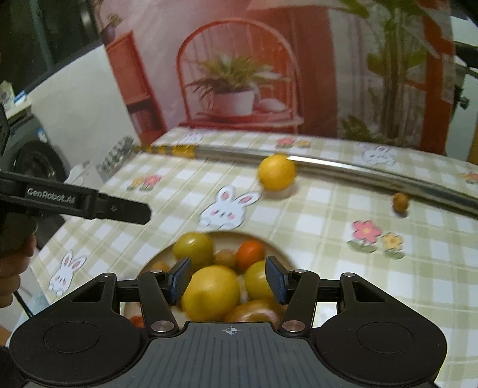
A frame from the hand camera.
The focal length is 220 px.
Sweeping a sheet leftward across the whole view, which ends up covered last: the yellow-green fruit near <196, 245> or the large yellow lemon near <276, 169>? Format: JSON
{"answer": "the yellow-green fruit"}
If a vertical line swept across the image from right to left, which would it hit last: the yellow-green fruit near <196, 245> or the large yellow lemon near <276, 169>? Format: JSON
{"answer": "the yellow-green fruit"}
Working up from the photo's lower edge, would the large yellow lemon near <276, 169> be met later than the yellow-green fruit near <196, 245>? Format: JSON
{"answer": "yes"}
